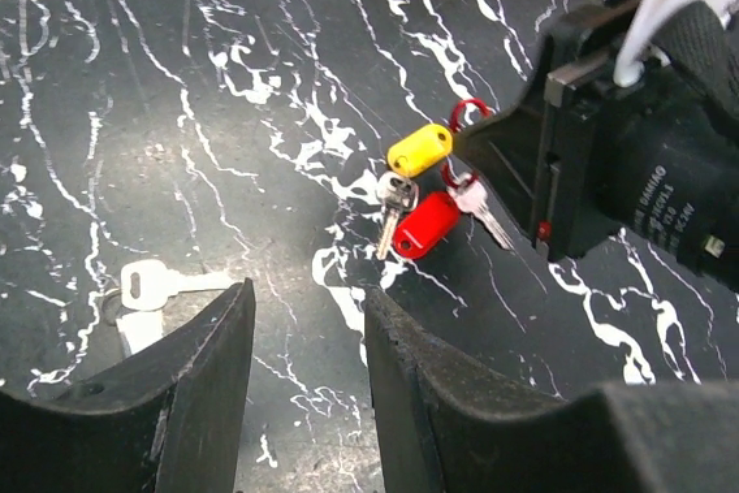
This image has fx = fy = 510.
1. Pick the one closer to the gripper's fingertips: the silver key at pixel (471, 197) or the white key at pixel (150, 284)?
The white key.
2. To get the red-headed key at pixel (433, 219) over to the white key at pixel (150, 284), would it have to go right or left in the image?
Left.
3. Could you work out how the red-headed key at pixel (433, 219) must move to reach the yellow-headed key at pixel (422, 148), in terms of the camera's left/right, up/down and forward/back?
3 mm to the left, 42 mm up, 16 mm forward.
